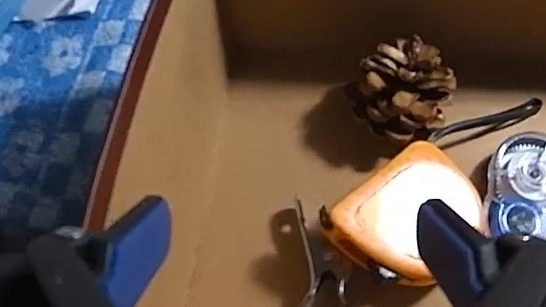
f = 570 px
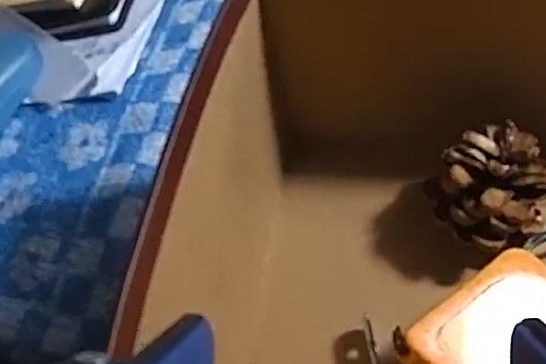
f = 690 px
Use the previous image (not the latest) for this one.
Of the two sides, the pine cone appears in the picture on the right.
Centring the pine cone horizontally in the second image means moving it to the left.
